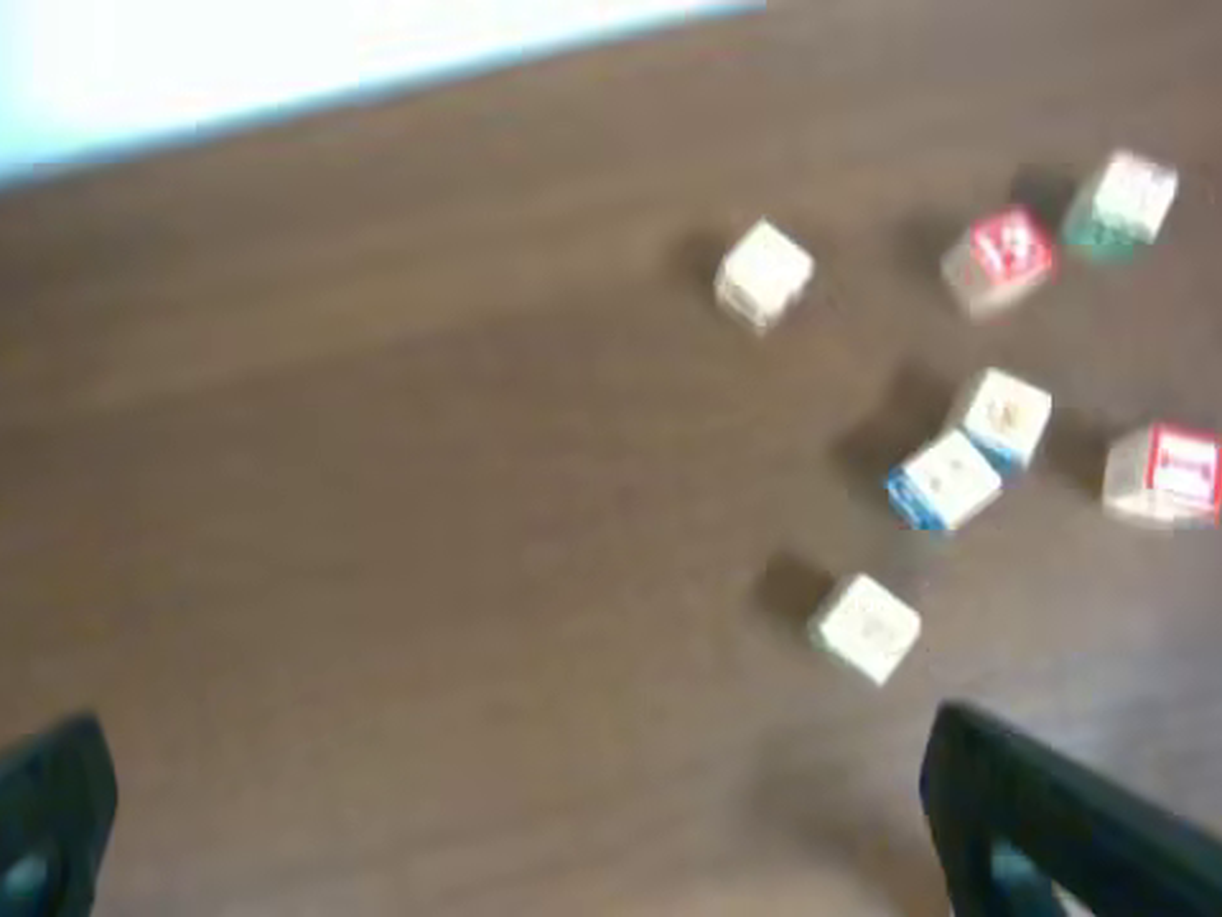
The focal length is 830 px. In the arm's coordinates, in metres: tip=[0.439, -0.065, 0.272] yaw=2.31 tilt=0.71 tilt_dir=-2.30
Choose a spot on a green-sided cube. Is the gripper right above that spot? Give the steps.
Green-sided cube: pixel (1121, 205)
Spot straight below the gripper: (577, 694)
Offset right in the picture ≈ 0.252 m
Offset up in the picture ≈ 0.218 m
Picture right, in the arm's axes = (cos(yaw), sin(yaw)) = (cos(2.31), sin(2.31)) = (-0.674, 0.739)
Picture up, in the arm's axes = (-sin(yaw), cos(yaw)) = (-0.739, -0.674)
Move = offset right * picture right + offset up * picture up = 0.252 * (-0.674, 0.739) + 0.218 * (-0.739, -0.674) = (-0.331, 0.039) m
Target = tip + move = (0.439, -0.065) + (-0.331, 0.039) = (0.108, -0.026) m
Distance to move = sqrt((-0.331)^2 + 0.039^2) = 0.333 m
Lined up (within 0.02 m)? 0.333 >= 0.02, so no
